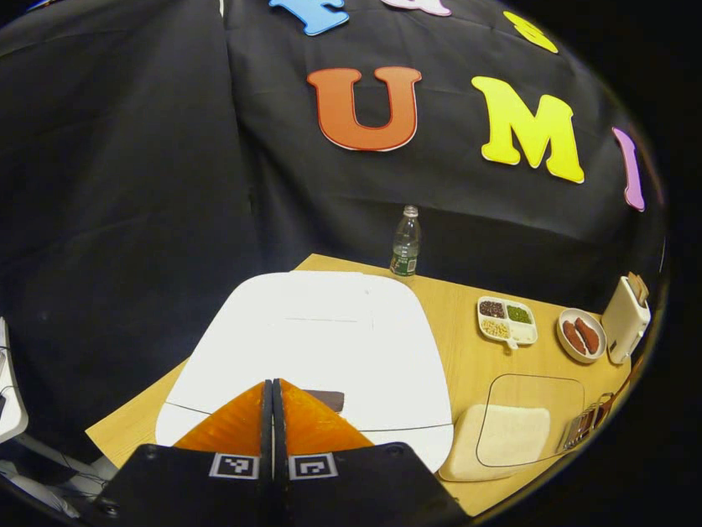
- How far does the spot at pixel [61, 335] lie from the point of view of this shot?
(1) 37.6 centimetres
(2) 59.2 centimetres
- 1
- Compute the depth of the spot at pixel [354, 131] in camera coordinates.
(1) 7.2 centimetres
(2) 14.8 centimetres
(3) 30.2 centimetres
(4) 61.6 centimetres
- 4
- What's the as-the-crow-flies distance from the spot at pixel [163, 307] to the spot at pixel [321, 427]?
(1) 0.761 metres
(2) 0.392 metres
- 1
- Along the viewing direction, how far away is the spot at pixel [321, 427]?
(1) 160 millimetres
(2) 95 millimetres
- 2
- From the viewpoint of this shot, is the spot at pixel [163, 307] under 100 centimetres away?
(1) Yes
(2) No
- 1
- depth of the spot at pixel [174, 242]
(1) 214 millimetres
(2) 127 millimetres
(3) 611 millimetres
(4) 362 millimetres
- 3
